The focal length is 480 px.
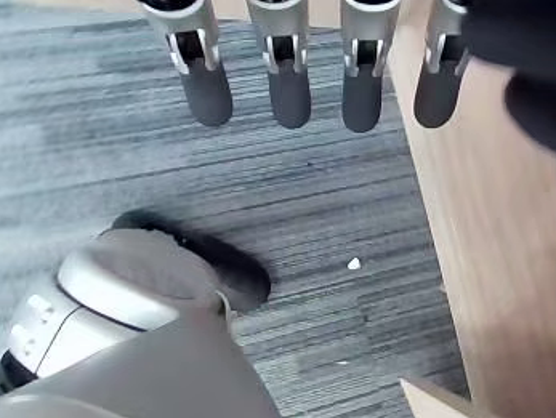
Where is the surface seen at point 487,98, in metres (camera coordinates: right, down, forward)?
(0.269, -0.142, 0.591)

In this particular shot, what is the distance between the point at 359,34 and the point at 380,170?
509 millimetres

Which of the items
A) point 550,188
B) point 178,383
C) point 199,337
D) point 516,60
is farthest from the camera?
point 550,188

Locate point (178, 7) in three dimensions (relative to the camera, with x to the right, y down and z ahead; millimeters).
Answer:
(-23, -48, 120)

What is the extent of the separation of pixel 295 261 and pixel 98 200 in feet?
0.792

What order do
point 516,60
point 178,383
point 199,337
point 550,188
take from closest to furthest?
point 516,60 < point 178,383 < point 199,337 < point 550,188

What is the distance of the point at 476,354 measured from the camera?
57.9cm

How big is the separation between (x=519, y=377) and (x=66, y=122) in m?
0.619

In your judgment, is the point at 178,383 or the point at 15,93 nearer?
the point at 178,383

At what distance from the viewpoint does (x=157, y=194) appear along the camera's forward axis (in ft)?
2.007

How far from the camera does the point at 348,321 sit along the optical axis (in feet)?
1.999

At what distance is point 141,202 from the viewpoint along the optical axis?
1.996 feet

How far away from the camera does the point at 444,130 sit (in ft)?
1.916

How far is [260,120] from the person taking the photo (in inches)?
24.92

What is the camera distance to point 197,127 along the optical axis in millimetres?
627

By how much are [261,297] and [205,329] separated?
317 millimetres

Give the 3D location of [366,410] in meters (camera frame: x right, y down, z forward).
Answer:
(0.110, 0.250, 0.596)

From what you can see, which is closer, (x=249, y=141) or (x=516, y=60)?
(x=516, y=60)

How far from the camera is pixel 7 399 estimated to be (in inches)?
6.44

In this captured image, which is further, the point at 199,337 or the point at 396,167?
the point at 396,167

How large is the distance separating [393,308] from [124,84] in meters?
0.435

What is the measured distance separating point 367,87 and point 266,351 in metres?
0.487

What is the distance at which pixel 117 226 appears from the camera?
0.601 m
